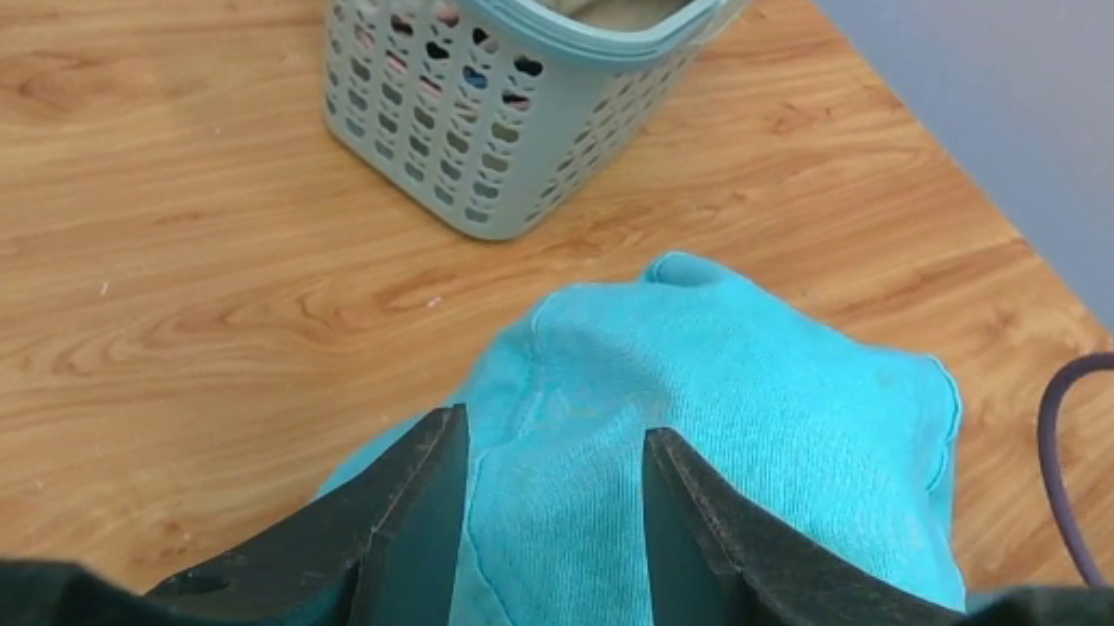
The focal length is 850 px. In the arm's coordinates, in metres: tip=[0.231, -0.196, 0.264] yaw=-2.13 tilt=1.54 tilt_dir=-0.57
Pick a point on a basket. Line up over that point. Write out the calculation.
Basket: at (480, 98)
Going straight down, the gripper lands at: (487, 539)
Offset right in the image ≈ -0.003 m
Offset up in the image ≈ 0.265 m
Image right, in the arm's axes = (cos(yaw), sin(yaw)) = (cos(-2.13), sin(-2.13)) = (-0.531, -0.848)
Image up, in the arm's axes = (-sin(yaw), cos(yaw)) = (0.848, -0.531)
Move = offset right * image right + offset up * image up = -0.003 * (-0.531, -0.848) + 0.265 * (0.848, -0.531) = (0.226, -0.138) m
New position = tip + move = (0.231, -0.196) + (0.226, -0.138) = (0.457, -0.334) m
Length of the move = sqrt(0.226^2 + (-0.138)^2) = 0.265 m
Lined up already (within 0.02 m)? 0.265 >= 0.02, so no
